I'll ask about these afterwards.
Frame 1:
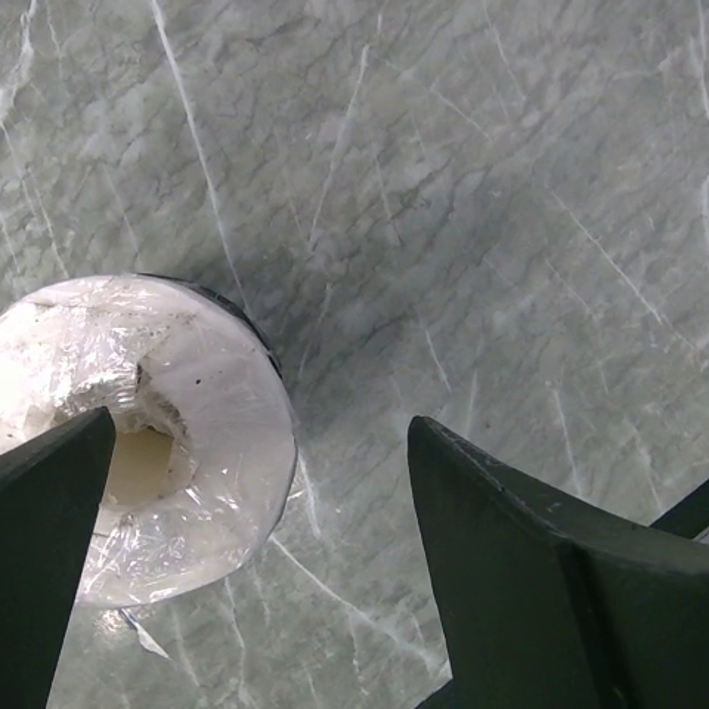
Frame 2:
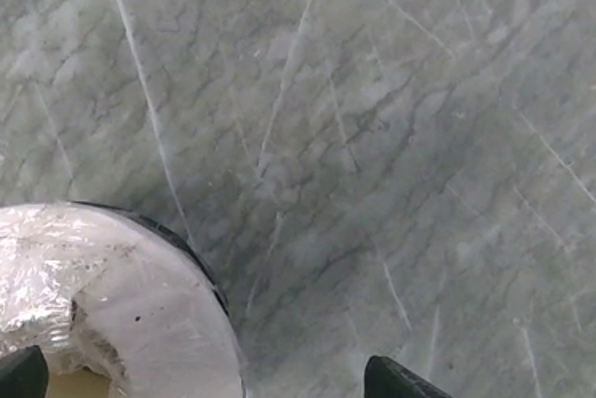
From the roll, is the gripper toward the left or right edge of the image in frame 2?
right
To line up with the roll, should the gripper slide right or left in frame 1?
left
